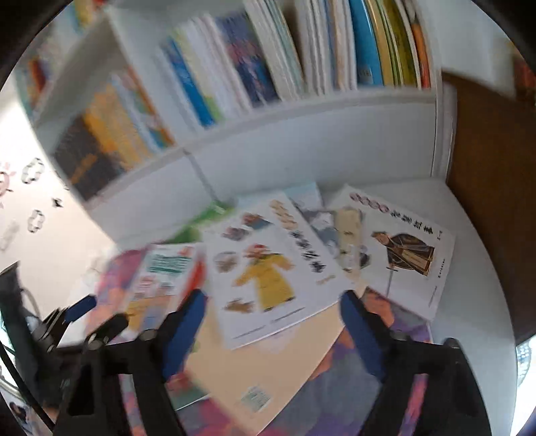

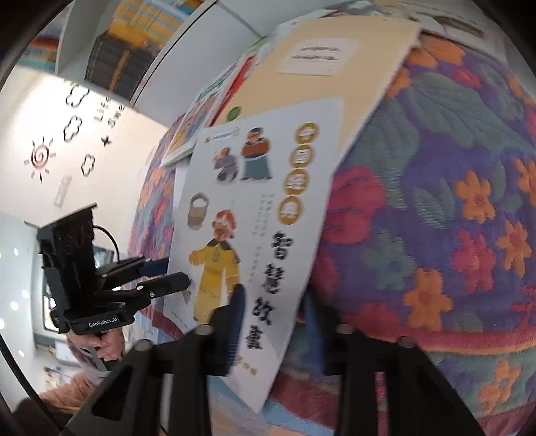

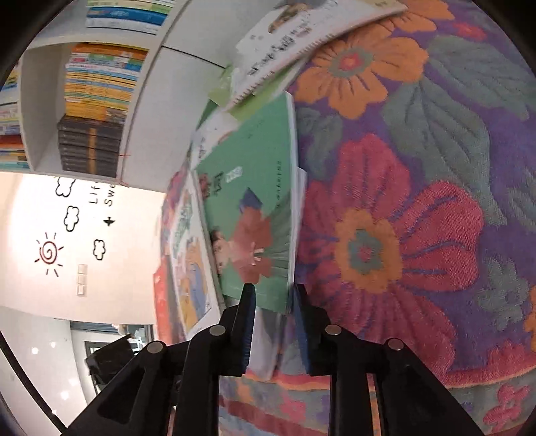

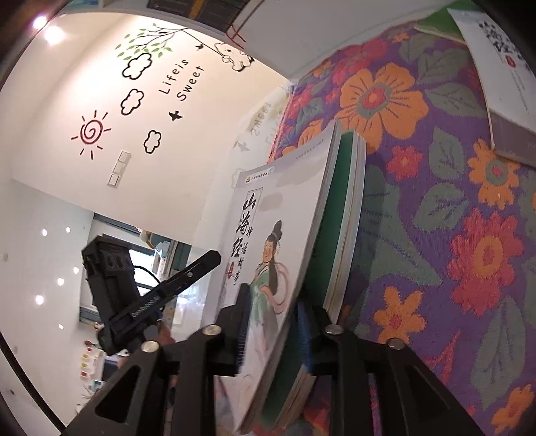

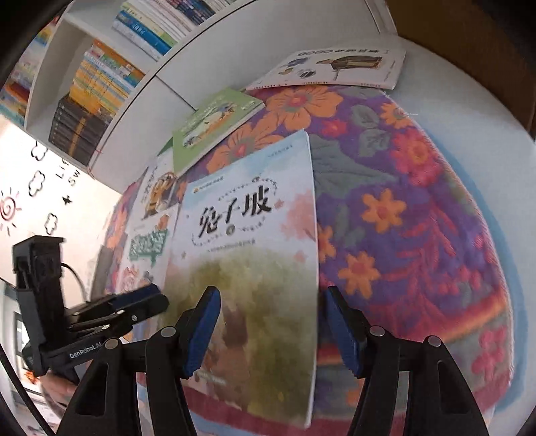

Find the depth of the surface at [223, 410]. Maybe 11.6 centimetres.
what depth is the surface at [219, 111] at Looks like 31.1 centimetres.
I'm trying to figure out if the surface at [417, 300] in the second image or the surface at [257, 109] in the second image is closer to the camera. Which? The surface at [417, 300] in the second image, I think.
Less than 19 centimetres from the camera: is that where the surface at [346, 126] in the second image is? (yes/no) yes
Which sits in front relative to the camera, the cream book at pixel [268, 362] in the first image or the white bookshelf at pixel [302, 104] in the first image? The nearer one is the cream book.
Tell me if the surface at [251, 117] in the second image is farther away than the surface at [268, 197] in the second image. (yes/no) yes
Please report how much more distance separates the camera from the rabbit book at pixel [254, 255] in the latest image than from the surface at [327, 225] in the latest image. It's 2.2 centimetres deeper.
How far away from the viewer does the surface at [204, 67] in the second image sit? I'd estimate 37.6 centimetres.
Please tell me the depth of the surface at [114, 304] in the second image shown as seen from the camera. It's about 13.0 centimetres away.
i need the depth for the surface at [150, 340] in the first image The depth is 6.6 centimetres.
